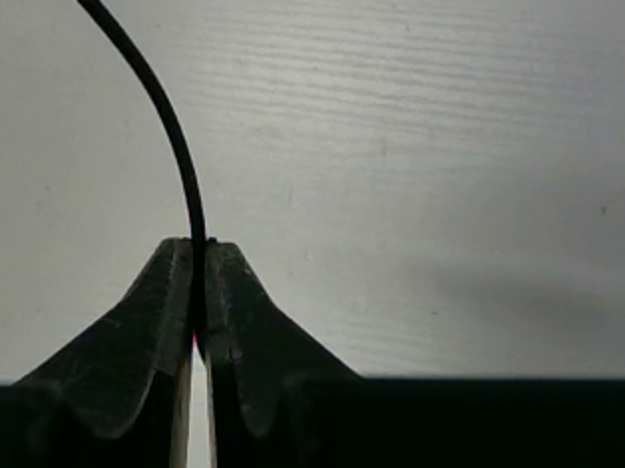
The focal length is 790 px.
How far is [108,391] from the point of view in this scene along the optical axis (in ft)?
0.255

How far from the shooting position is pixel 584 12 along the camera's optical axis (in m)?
0.258

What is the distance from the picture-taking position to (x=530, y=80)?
264mm

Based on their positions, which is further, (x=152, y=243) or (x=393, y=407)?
(x=152, y=243)

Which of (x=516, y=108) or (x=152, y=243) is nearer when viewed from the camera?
(x=516, y=108)

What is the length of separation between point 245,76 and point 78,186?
3.15 inches

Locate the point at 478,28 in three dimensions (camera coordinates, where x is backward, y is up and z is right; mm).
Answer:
(-265, 69, 55)

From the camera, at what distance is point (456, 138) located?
27.0 centimetres

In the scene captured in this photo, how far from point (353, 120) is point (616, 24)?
88mm

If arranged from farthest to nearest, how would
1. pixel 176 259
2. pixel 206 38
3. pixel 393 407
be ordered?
pixel 206 38 → pixel 176 259 → pixel 393 407

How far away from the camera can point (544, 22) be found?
261 mm

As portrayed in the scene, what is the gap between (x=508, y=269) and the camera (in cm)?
27.1

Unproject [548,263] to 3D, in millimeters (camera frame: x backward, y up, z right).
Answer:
(-269, -9, 75)

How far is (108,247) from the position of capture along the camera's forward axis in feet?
0.984

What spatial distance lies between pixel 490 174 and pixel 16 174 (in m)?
0.181

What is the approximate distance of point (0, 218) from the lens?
308 mm

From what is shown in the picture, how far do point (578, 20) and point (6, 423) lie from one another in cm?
25.8

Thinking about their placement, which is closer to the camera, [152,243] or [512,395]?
[512,395]

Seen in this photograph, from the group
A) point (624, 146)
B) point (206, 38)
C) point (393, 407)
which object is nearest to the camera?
point (393, 407)

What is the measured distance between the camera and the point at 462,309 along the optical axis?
275 millimetres

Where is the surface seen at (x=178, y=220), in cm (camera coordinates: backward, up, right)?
(-29.3, 0.5, -5.1)

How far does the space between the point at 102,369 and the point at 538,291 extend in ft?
0.685
